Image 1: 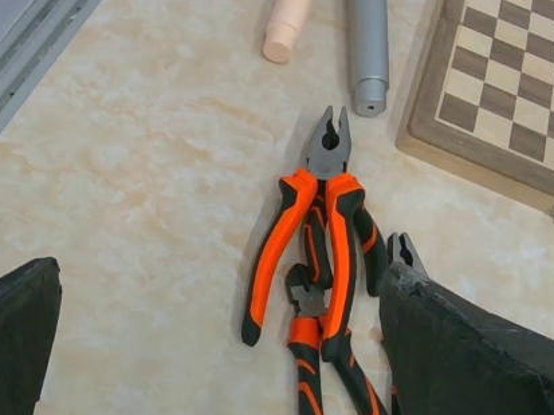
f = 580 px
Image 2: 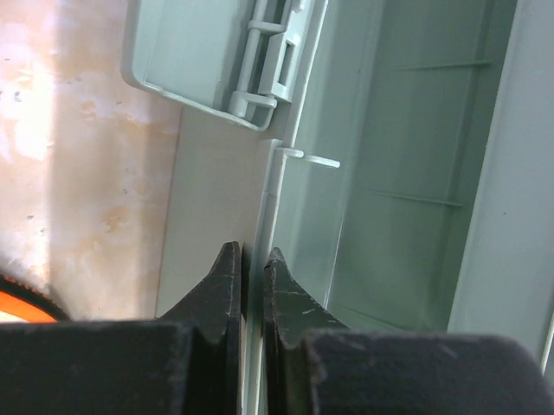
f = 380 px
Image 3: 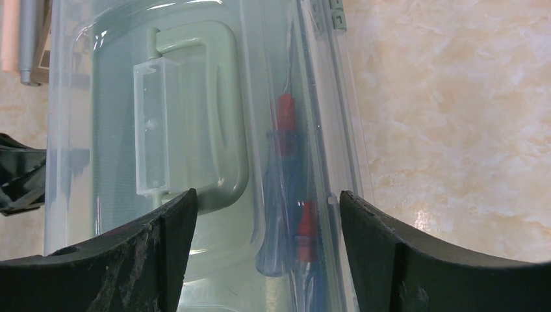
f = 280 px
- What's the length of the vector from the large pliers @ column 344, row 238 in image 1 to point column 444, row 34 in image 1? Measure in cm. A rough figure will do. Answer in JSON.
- {"result_cm": 25}
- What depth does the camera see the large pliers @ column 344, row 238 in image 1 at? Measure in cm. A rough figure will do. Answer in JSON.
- {"result_cm": 39}
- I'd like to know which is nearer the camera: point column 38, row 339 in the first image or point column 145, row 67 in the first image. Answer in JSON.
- {"result": "point column 38, row 339 in the first image"}
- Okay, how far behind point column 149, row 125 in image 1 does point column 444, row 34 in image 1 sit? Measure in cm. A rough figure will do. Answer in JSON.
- {"result_cm": 9}
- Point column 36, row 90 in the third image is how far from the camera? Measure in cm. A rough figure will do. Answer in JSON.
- {"result_cm": 52}
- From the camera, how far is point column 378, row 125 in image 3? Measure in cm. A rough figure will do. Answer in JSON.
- {"result_cm": 33}
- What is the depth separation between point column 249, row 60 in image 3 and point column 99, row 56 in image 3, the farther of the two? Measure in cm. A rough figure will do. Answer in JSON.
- {"result_cm": 4}
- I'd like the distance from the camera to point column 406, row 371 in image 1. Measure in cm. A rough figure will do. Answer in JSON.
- {"result_cm": 13}
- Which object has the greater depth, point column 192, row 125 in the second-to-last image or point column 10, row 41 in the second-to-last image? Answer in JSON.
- {"result": "point column 192, row 125 in the second-to-last image"}
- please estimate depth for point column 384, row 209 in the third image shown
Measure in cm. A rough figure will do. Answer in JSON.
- {"result_cm": 32}
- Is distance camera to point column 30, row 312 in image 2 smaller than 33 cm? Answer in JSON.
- {"result": true}
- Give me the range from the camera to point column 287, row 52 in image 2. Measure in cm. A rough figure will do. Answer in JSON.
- {"result_cm": 13}
